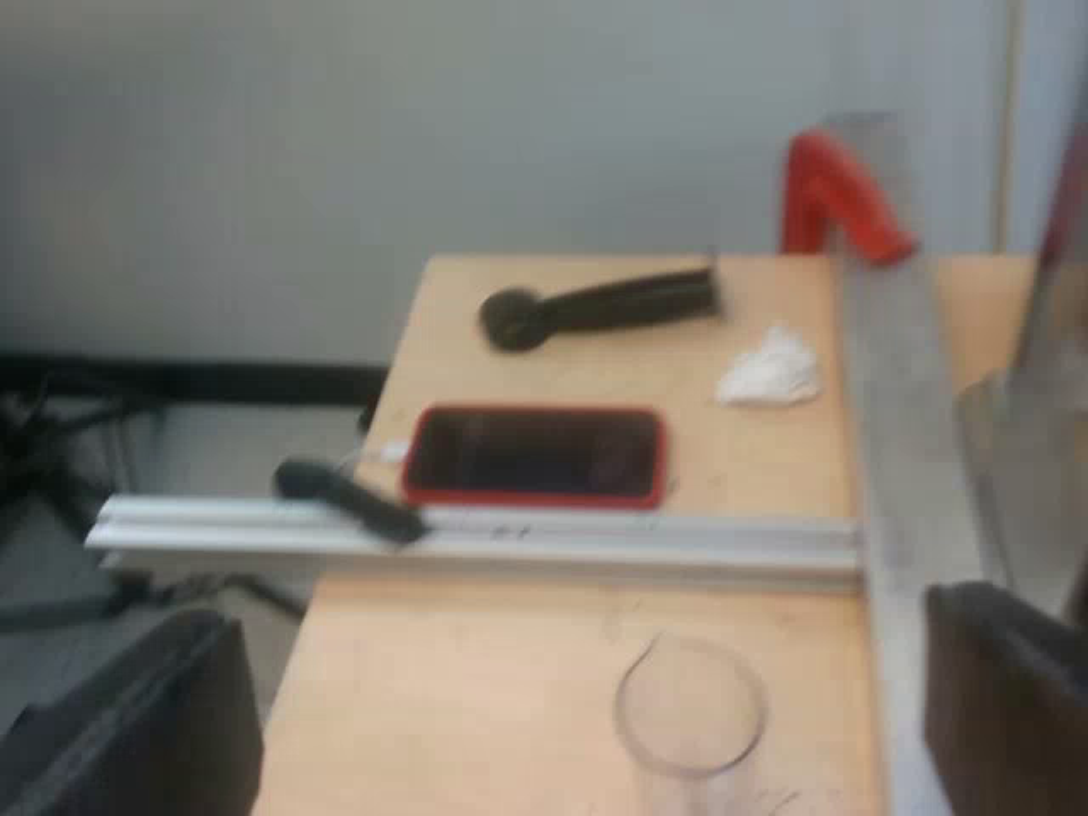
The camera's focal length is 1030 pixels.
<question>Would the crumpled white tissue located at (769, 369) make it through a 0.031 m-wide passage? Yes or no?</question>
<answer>no</answer>
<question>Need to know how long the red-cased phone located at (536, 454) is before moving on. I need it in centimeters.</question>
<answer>15.1 cm</answer>
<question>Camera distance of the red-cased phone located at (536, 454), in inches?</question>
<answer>23.2 in</answer>
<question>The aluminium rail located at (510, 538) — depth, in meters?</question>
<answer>0.533 m</answer>
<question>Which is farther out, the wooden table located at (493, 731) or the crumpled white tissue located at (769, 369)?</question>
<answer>the crumpled white tissue</answer>
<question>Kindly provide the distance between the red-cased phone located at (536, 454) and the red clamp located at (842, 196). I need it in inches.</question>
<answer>10.0 in</answer>
